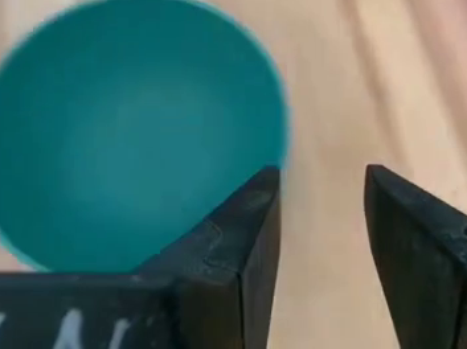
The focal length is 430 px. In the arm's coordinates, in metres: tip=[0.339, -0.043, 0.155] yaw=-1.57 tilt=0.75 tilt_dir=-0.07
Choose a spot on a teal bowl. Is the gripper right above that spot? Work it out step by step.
Teal bowl: at (130, 126)
Spot straight below the gripper: (290, 251)
Gap right in the image ≈ -0.102 m
Gap up in the image ≈ 0.074 m
Image right, in the arm's axes = (cos(yaw), sin(yaw)) = (cos(-1.57), sin(-1.57)) = (0.001, -1.000)
Image up, in the arm's axes = (-sin(yaw), cos(yaw)) = (1.000, 0.001)
Move = gap right * image right + gap up * image up = -0.102 * (0.001, -1.000) + 0.074 * (1.000, 0.001) = (0.074, 0.102) m
Goal = tip + move = (0.339, -0.043) + (0.074, 0.102) = (0.413, 0.059) m
Length of the move = sqrt(0.074^2 + 0.102^2) = 0.126 m
Lined up (within 0.02 m)? 0.126 >= 0.02, so no
